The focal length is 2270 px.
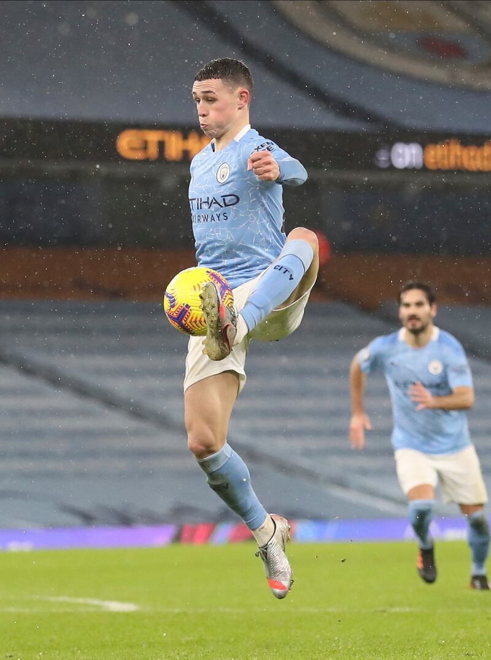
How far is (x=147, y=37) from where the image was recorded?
3080cm

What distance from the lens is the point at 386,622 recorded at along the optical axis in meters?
12.4

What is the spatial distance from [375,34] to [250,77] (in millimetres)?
22111

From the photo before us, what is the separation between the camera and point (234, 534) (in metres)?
27.1

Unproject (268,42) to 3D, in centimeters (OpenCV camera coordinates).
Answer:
(31, -390, 3087)

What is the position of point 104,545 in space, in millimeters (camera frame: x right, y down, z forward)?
(-1728, 2628, 27766)

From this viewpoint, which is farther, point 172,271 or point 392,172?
point 172,271

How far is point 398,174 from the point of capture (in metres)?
27.5

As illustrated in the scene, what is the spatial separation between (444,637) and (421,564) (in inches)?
165

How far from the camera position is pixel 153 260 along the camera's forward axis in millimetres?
32562

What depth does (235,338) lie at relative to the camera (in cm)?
895

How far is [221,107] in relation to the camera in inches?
395

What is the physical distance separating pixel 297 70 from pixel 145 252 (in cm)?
341

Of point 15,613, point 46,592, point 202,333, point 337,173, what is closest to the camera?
point 202,333

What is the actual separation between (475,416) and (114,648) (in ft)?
76.1

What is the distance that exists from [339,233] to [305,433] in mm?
3318

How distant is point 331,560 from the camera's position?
71.2 feet

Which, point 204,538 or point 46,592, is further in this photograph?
point 204,538

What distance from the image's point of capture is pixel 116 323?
32.5 m

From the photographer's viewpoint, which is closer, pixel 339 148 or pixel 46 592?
pixel 46 592

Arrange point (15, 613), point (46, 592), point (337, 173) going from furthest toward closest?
point (337, 173) → point (46, 592) → point (15, 613)

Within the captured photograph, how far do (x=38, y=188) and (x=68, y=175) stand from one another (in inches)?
166

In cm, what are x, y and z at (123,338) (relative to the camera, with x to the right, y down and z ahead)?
(-176, 12, 3259)
